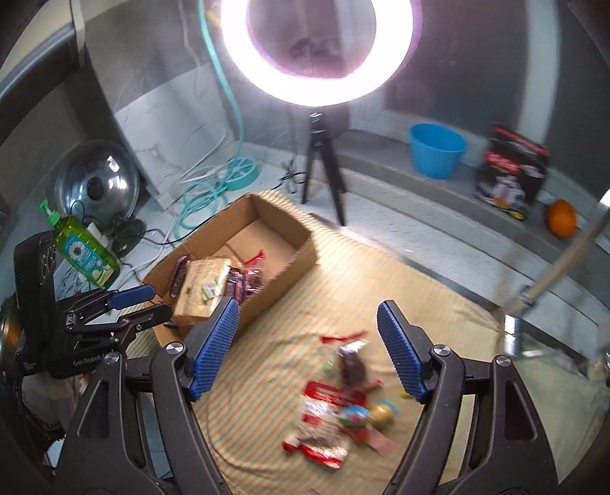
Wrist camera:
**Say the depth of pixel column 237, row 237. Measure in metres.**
0.414 m

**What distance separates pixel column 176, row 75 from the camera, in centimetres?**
43.0 cm

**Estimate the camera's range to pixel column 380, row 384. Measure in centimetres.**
23.2 cm

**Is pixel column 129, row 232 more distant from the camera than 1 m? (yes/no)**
No

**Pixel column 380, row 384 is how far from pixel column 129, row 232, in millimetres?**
708 mm

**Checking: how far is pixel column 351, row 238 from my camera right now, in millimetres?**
416 mm

